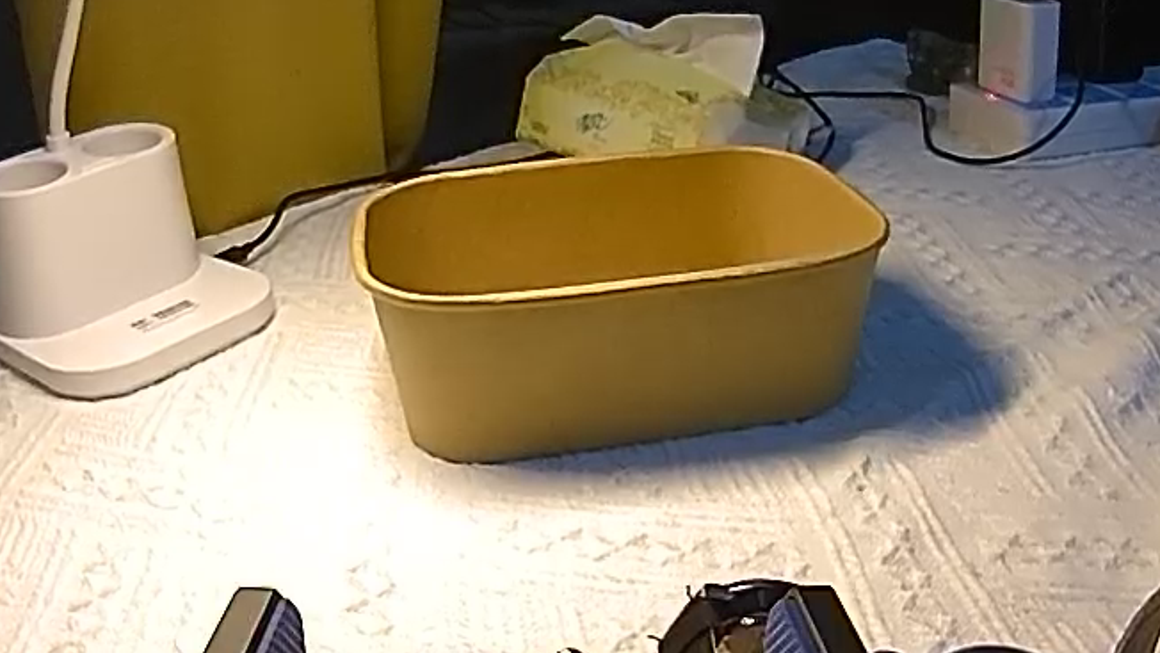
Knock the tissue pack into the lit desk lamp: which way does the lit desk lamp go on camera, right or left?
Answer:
left
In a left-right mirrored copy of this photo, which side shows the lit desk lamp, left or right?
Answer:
right
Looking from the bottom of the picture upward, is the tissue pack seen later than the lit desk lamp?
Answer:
yes
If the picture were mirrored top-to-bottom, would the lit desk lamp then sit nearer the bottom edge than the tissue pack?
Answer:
no
